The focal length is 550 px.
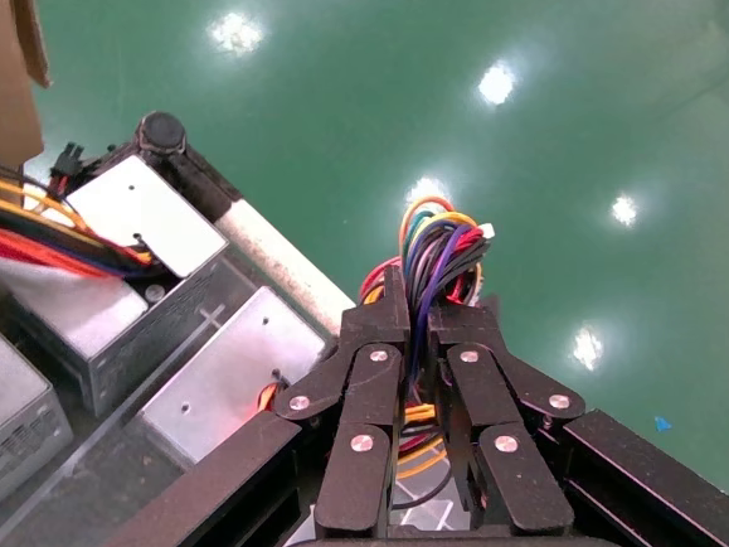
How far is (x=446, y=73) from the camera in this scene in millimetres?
2073

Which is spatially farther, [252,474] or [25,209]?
[25,209]

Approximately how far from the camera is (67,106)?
135.8cm

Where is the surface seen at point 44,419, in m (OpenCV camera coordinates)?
(-0.148, 0.068, 0.255)

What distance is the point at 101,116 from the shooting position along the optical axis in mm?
1389

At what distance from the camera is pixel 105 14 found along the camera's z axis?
58.39 inches

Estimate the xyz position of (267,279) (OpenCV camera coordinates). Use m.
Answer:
(-0.069, 0.004, 0.395)

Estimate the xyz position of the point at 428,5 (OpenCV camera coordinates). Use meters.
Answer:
(0.252, -1.047, 2.150)

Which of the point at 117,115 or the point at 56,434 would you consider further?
the point at 117,115

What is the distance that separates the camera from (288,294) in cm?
39.5

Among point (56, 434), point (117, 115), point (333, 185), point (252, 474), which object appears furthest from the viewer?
point (333, 185)

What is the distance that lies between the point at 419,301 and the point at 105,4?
5.552 ft

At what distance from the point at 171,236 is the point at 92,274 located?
0.047 metres

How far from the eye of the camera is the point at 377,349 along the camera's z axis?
0.121 m

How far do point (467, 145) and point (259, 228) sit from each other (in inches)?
68.07

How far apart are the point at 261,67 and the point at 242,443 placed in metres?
1.731

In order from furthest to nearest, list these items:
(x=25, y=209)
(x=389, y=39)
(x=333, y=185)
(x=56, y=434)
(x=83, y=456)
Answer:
(x=389, y=39) > (x=333, y=185) > (x=83, y=456) > (x=56, y=434) > (x=25, y=209)

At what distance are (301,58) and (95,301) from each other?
1.669m

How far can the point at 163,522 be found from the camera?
7.6 centimetres

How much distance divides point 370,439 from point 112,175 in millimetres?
232

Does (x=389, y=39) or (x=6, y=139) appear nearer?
(x=6, y=139)

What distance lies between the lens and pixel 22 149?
1.110ft

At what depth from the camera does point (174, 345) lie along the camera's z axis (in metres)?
0.359
